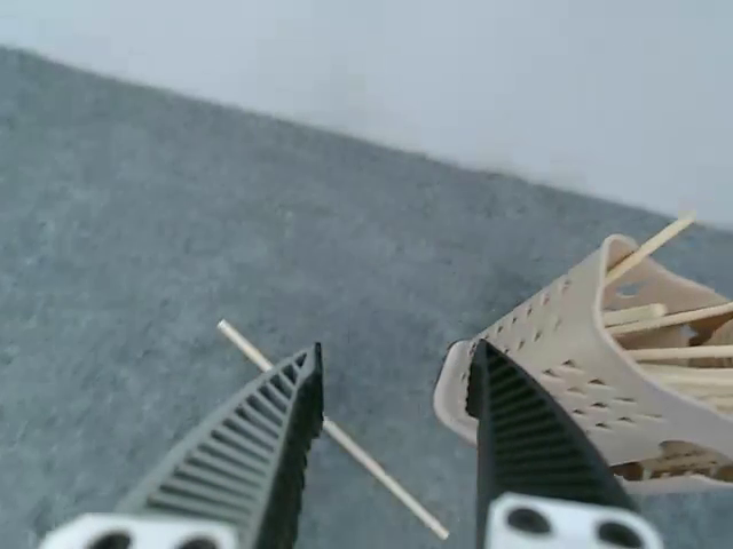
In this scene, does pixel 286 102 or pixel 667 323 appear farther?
pixel 286 102

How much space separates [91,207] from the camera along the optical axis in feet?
1.119

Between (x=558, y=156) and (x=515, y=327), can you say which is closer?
(x=515, y=327)

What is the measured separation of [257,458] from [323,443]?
0.244m

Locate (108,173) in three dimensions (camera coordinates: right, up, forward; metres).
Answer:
(-0.177, 0.071, 0.358)

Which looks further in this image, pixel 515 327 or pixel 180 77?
pixel 180 77

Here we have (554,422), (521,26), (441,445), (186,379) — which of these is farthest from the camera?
(521,26)

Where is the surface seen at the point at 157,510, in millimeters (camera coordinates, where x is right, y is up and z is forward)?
(-31, -35, 78)

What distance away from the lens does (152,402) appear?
0.297 meters

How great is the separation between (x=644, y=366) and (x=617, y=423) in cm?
3.4

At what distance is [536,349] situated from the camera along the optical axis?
0.903 ft

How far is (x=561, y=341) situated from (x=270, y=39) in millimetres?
295

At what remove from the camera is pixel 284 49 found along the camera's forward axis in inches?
15.45

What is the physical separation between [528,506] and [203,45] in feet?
1.301

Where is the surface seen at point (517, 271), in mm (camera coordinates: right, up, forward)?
(136, 4, 462)

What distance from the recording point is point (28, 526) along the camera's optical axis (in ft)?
0.814

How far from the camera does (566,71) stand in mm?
424

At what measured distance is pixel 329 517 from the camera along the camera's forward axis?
0.304 meters

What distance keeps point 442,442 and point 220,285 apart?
0.606 feet

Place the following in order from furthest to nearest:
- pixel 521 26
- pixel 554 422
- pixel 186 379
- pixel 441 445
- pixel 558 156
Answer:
1. pixel 558 156
2. pixel 521 26
3. pixel 441 445
4. pixel 186 379
5. pixel 554 422

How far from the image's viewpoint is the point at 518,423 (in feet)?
0.321

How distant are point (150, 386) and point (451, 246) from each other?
0.263 metres

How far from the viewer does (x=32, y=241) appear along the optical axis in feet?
1.035
